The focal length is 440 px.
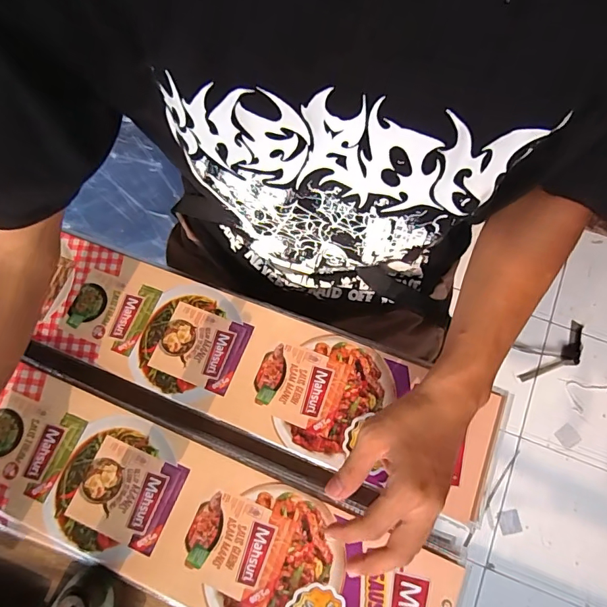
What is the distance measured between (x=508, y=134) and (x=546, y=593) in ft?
4.146

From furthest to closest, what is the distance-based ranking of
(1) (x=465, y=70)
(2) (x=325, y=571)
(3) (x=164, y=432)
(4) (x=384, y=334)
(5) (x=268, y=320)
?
(4) (x=384, y=334), (5) (x=268, y=320), (3) (x=164, y=432), (2) (x=325, y=571), (1) (x=465, y=70)

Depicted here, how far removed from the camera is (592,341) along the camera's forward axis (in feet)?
3.895

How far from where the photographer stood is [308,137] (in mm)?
256

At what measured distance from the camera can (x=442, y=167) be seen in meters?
0.247

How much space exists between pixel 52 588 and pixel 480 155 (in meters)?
0.514

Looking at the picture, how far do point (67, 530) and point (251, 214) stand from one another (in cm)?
33.4

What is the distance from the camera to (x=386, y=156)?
0.818 feet

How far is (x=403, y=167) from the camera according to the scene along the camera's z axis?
25.3 centimetres

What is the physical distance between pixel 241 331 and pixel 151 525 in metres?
0.202

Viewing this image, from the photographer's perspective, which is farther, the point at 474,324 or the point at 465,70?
the point at 474,324

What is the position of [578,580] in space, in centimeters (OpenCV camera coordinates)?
(67.2, 67.7, 106.8)

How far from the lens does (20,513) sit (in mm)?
407

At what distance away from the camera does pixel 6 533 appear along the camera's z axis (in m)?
0.429

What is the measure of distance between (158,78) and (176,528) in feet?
1.213

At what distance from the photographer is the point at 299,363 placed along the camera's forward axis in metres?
0.458

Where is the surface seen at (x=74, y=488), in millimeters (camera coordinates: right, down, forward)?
(-216, 174, 412)

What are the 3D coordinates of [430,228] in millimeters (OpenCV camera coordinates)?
(90, -54, 311)

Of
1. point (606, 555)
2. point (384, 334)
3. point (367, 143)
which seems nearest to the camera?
point (367, 143)

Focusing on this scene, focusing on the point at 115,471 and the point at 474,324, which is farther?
the point at 115,471

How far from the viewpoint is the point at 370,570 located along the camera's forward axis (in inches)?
13.03

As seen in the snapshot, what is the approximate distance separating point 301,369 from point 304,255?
12.5cm
